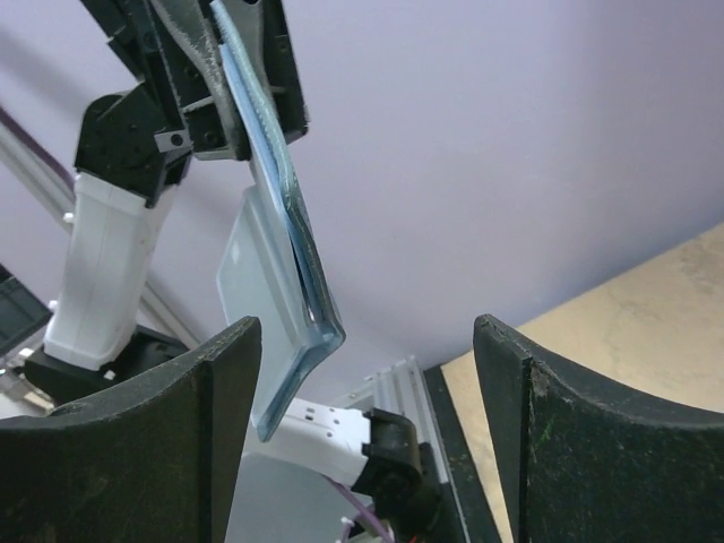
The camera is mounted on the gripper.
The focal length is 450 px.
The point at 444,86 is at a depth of 59.4 cm.
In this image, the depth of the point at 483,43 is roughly 57.5 cm.
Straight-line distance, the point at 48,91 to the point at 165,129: 43.0 cm.
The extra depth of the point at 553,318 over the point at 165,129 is 41.6 cm.
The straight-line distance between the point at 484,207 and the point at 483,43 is 22.2 cm.
